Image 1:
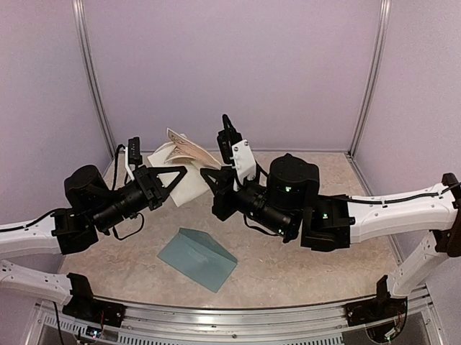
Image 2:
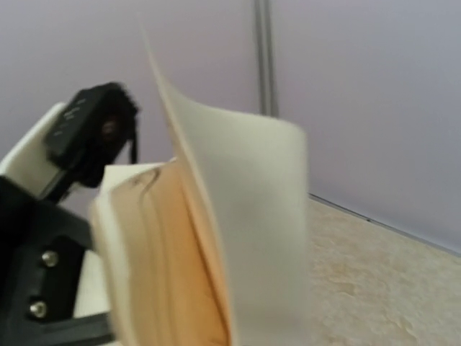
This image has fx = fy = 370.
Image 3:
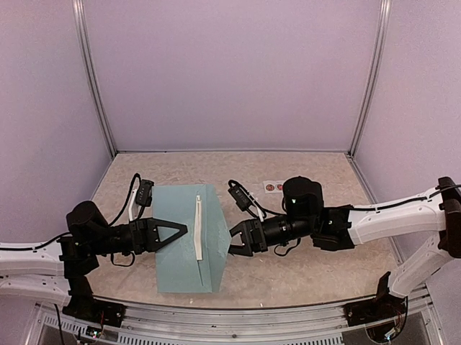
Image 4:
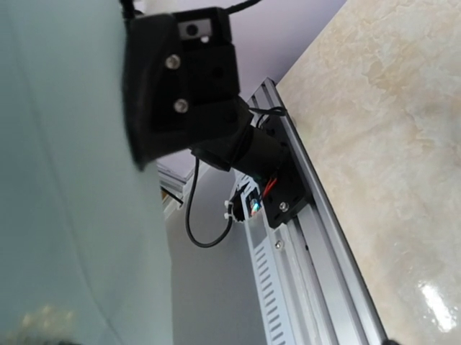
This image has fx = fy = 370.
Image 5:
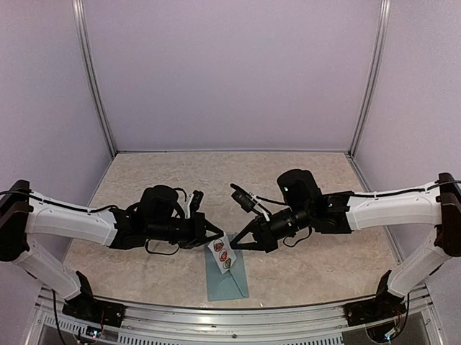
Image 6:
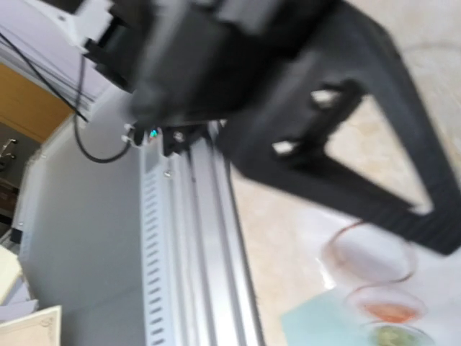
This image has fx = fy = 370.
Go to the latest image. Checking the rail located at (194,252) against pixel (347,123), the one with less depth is pixel (347,123).
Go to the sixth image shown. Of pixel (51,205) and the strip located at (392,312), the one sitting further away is pixel (51,205).
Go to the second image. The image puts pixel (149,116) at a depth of 69.2 centimeters.
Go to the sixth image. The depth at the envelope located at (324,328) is 24.4 centimeters.
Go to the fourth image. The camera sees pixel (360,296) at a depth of 31.1 centimeters.
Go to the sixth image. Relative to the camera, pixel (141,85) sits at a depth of 10.4 centimeters.
